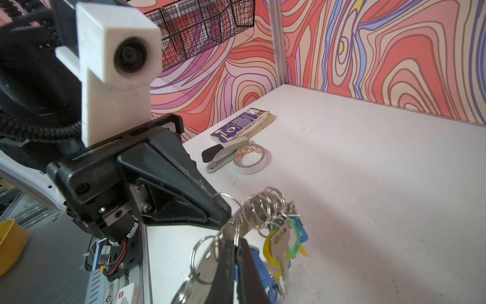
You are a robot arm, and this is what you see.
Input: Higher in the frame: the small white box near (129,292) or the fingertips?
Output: The fingertips.
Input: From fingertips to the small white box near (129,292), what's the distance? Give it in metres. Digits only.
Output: 0.336
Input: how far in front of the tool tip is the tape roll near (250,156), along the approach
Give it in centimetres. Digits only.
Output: 36.3
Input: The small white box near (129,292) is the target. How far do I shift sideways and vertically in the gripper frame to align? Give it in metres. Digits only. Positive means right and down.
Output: [-0.183, 0.261]
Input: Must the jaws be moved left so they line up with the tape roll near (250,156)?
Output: No.
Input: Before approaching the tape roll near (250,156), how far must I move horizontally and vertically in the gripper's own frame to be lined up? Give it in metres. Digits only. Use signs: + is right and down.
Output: [0.054, 0.143]
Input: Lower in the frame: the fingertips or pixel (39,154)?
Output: The fingertips.
